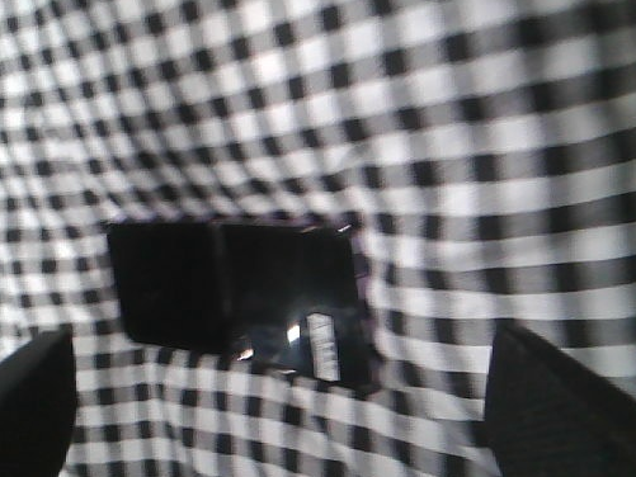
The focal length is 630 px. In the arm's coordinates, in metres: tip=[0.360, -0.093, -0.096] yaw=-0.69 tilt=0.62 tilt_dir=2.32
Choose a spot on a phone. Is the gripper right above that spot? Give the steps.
Phone: at (239, 296)
Spot straight below the gripper: (485, 230)
Error right in the picture: about -0.117 m
Error up in the picture: about -0.062 m
Picture right, in the arm's axes = (cos(yaw), sin(yaw)) = (cos(-0.69), sin(-0.69)) = (0.771, -0.637)
Picture up, in the arm's axes = (-sin(yaw), cos(yaw)) = (0.637, 0.771)
Move = error right * picture right + error up * picture up = -0.117 * (0.771, -0.637) + (-0.062) * (0.637, 0.771) = (-0.130, 0.027) m
Target = tip + move = (0.360, -0.093) + (-0.130, 0.027) = (0.230, -0.066) m
Length of the move = sqrt((-0.130)^2 + 0.027^2) = 0.133 m
Lined up (within 0.02 m)? 0.133 >= 0.02, so no
